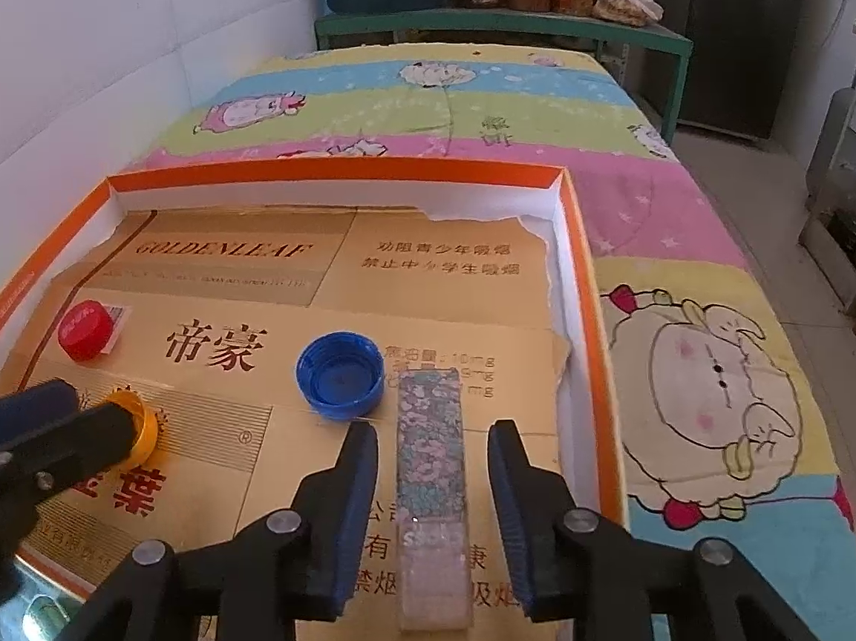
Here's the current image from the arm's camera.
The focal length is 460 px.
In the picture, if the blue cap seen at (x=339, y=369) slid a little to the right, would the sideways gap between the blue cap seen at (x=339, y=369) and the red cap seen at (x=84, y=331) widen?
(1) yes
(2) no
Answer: (1) yes
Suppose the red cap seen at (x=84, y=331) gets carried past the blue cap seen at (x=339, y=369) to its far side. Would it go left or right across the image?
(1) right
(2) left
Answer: (1) right
